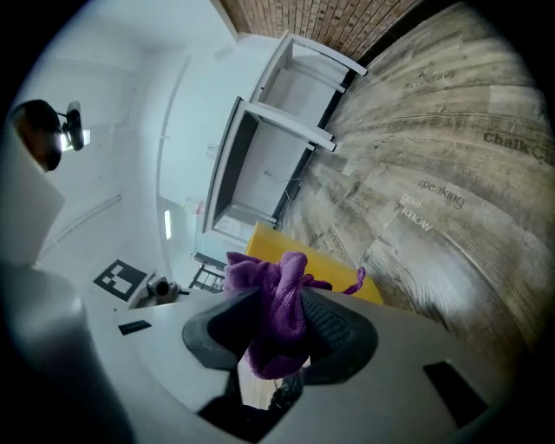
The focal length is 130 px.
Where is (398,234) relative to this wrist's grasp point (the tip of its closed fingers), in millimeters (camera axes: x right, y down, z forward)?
(271, -29, 129)

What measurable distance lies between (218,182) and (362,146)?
3.222 feet

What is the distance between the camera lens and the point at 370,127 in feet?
1.49

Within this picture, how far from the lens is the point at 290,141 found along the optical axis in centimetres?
141.4

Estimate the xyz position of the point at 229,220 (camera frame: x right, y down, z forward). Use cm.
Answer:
(-66.4, -4.2, 162.6)

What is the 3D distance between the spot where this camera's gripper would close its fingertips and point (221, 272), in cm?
300.6

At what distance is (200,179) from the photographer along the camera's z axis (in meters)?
1.66

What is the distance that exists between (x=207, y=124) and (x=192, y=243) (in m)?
2.62

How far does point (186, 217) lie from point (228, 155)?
2.29 metres

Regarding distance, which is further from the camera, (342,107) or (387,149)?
(342,107)

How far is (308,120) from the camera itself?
1.28 metres

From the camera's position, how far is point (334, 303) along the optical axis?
67 mm

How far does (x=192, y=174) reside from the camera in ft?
5.32

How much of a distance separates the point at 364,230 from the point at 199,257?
3.11 meters

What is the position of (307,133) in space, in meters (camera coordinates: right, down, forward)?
(0.179, -0.612, 0.770)

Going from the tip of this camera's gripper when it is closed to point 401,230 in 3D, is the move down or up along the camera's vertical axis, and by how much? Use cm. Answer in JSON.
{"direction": "up", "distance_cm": 3.9}

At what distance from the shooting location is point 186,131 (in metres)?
1.31

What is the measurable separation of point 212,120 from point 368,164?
70.47 inches

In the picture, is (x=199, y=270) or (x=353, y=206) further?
(x=199, y=270)

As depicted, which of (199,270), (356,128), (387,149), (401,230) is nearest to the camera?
(401,230)

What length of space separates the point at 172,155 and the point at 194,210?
92.4cm

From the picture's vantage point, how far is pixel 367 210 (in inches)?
14.18

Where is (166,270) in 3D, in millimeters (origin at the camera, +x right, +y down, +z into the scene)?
(-3581, 1470, 3187)

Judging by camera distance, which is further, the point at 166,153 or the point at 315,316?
the point at 166,153

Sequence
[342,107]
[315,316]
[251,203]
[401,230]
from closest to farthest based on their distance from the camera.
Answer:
[315,316]
[401,230]
[342,107]
[251,203]

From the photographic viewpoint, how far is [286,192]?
1.70 metres

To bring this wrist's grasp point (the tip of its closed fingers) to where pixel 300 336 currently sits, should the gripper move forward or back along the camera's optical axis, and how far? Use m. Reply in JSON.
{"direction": "back", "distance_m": 0.028}
